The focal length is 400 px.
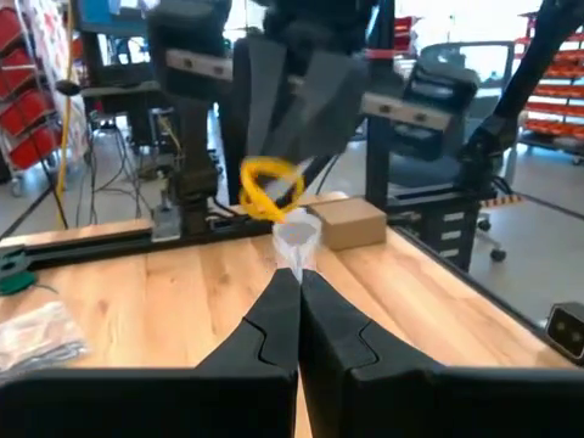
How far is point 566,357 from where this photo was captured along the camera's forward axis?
0.433m

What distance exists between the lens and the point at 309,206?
76.6cm

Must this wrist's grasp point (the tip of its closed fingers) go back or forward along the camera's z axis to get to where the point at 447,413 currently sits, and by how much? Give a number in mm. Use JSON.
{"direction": "back", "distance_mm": 72}

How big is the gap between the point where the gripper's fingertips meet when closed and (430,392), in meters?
0.072

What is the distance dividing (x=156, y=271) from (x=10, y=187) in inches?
165.77

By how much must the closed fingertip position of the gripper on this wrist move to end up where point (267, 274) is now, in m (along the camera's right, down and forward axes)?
(-0.042, 0.068, 0.513)

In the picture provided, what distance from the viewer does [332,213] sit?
2.364ft

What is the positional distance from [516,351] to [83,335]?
51.7 centimetres

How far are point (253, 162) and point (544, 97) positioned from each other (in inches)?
169.29

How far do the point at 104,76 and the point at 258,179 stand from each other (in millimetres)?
979

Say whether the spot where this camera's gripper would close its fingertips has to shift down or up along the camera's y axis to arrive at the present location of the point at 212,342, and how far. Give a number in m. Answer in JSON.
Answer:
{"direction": "down", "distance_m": 0.131}

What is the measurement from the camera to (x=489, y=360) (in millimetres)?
435

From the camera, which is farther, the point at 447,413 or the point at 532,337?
the point at 532,337

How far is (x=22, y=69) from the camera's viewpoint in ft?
10.346

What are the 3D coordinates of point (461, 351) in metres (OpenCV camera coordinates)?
(0.187, 0.147, 0.450)

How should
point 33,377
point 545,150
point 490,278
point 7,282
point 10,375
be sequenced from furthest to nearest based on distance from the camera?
point 545,150 → point 490,278 → point 7,282 → point 10,375 → point 33,377

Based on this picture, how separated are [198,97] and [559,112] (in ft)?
13.446

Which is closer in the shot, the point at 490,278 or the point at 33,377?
the point at 33,377

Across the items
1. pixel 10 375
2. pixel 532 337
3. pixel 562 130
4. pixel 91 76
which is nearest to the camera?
pixel 10 375

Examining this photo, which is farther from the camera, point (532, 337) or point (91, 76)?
point (91, 76)

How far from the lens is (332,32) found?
0.226m

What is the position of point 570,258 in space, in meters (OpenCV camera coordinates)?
(1.318, 0.189, 1.968)

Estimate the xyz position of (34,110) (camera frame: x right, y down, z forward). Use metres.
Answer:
(-2.271, -0.962, 3.288)

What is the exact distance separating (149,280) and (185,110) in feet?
0.909

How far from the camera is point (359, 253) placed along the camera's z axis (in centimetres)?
68.1

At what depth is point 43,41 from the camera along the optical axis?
10.148 feet

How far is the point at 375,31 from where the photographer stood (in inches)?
27.11
